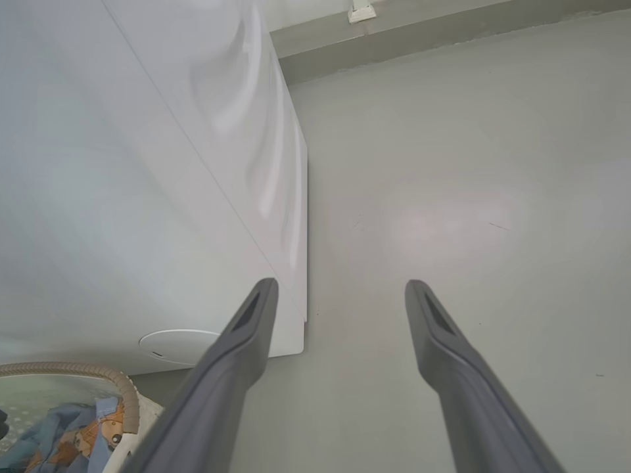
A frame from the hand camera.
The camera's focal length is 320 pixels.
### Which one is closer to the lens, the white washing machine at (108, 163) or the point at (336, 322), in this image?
the white washing machine at (108, 163)

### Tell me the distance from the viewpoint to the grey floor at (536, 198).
48.2 centimetres

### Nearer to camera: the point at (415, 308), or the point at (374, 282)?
the point at (415, 308)

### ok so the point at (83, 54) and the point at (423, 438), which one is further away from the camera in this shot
the point at (423, 438)

